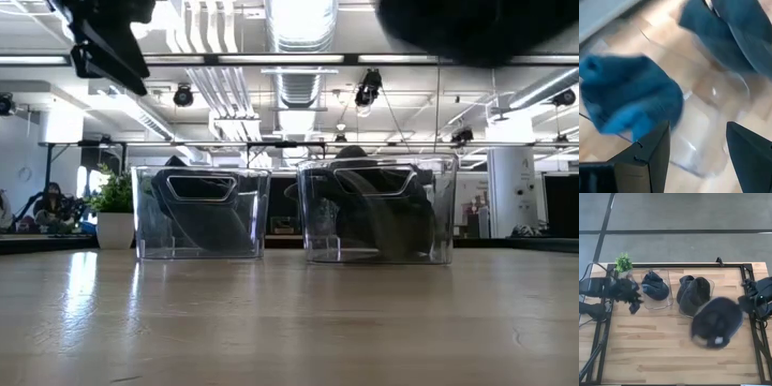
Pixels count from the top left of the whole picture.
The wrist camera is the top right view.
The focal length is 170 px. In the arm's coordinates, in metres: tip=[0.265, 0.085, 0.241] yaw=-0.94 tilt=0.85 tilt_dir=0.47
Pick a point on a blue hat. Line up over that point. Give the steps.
Blue hat: pixel (627, 99)
Where the gripper would land: (668, 167)
Error right in the image ≈ -0.073 m
Error up in the image ≈ 0.083 m
Image right, in the arm's axes = (cos(yaw), sin(yaw)) = (cos(-0.94), sin(-0.94)) = (0.590, -0.808)
Image up, in the arm's axes = (-sin(yaw), cos(yaw)) = (0.808, 0.590)
Move = error right × image right + error up × image up = -0.073 × (0.590, -0.808) + 0.083 × (0.808, 0.590) = (0.024, 0.108) m
Target = tip + move = (0.265, 0.085) + (0.024, 0.108) = (0.289, 0.193) m
Distance to move = √(0.024² + 0.108²) = 0.111 m
Lined up before moving (within 0.02 m)? 0.111 ≥ 0.02, so no
